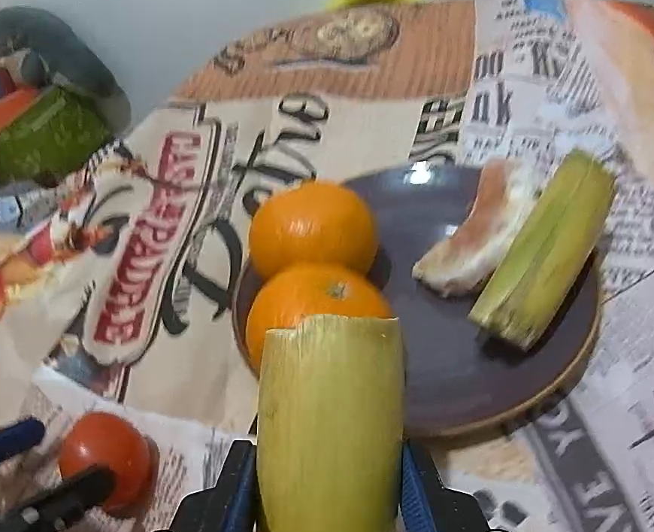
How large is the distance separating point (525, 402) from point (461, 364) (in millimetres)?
40

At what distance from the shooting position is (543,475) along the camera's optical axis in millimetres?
158

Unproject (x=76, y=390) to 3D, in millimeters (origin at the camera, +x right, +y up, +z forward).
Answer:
(-161, -74, 260)

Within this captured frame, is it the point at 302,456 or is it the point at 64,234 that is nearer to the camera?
the point at 302,456

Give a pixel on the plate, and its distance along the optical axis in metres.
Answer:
(532, 387), 0.173 metres

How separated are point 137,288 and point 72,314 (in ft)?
0.187

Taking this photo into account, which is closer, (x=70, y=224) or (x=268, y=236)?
(x=268, y=236)

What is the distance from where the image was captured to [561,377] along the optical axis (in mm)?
170

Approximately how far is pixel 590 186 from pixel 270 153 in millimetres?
268

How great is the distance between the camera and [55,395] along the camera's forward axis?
252 mm

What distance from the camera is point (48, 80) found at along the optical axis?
127.2 centimetres

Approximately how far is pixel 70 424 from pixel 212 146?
0.294 m

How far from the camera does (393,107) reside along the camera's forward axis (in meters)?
0.409

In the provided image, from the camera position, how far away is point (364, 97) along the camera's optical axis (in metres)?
0.431

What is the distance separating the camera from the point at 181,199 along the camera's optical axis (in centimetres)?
39.8

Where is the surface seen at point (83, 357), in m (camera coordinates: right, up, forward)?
(-0.162, -0.055, 0.274)

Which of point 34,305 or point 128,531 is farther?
point 34,305

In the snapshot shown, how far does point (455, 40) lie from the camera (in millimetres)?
460
